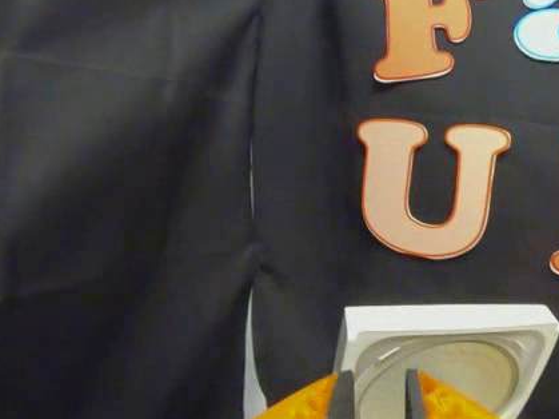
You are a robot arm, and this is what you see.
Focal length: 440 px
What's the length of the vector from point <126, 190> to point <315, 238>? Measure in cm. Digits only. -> 49.8
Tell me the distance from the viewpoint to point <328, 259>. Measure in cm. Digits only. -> 106.8
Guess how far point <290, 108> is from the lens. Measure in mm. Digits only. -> 1069
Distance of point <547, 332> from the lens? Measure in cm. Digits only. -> 38.7
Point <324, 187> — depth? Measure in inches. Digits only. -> 41.3
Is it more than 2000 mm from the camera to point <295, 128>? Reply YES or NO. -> NO
